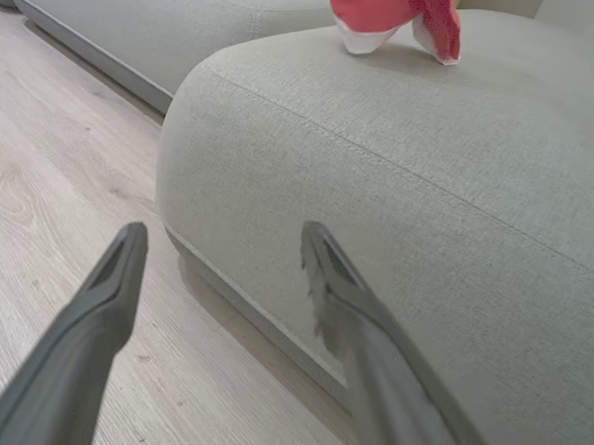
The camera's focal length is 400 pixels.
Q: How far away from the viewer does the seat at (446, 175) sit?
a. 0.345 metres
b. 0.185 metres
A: a
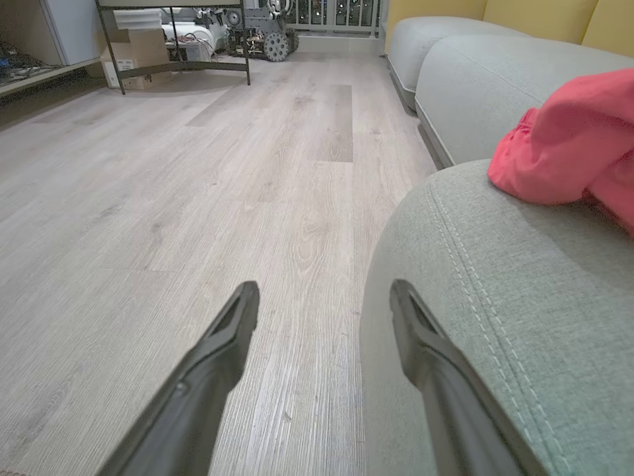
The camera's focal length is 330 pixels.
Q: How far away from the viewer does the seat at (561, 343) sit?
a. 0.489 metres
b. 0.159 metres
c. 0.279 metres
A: b
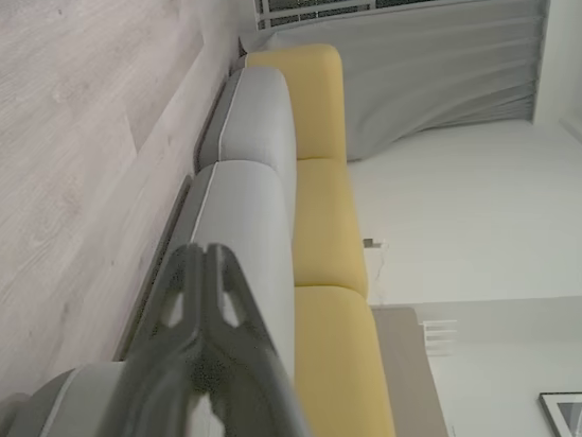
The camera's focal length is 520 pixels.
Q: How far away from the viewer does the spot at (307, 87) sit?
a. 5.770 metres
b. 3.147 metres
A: b
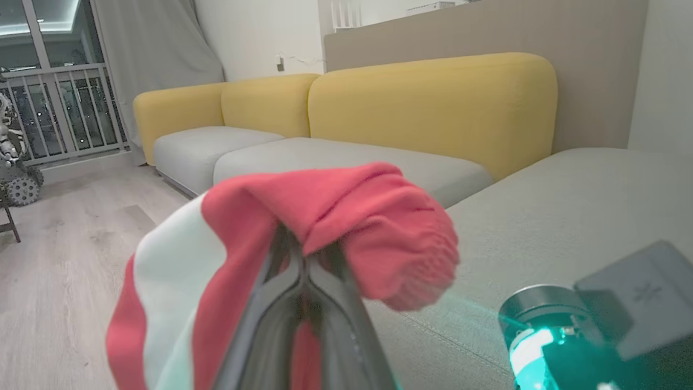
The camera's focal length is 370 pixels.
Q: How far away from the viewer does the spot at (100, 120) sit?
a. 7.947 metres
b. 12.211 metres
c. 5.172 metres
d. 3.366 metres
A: d
